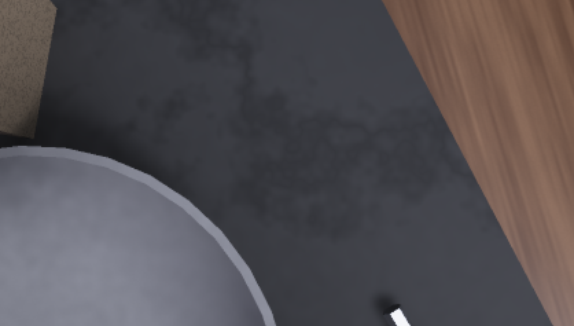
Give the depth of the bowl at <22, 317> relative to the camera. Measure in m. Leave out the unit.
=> 0.21
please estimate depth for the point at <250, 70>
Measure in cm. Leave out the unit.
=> 22
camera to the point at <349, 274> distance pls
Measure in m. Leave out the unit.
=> 0.23
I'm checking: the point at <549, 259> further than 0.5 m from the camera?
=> No
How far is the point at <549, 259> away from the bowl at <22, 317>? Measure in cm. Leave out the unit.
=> 19
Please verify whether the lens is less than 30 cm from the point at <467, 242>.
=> Yes
